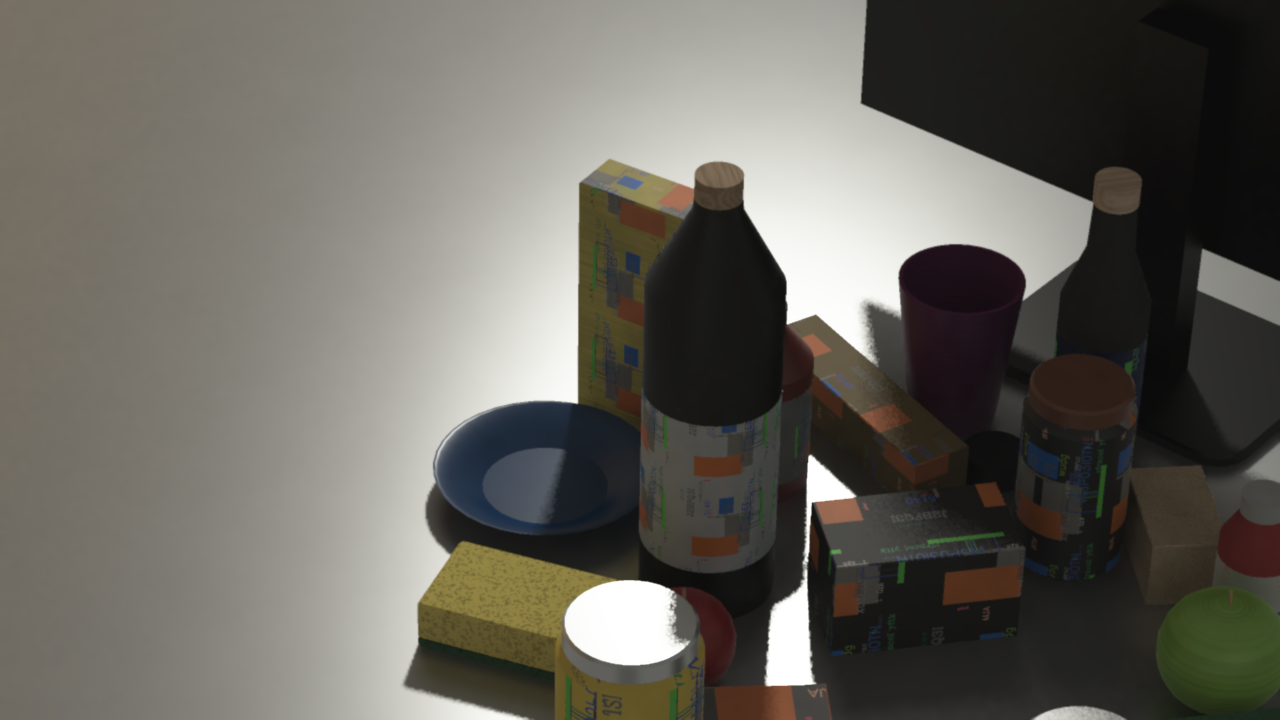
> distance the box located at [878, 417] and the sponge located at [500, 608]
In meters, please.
0.32
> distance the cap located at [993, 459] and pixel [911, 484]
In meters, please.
0.07
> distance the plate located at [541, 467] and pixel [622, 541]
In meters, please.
0.09
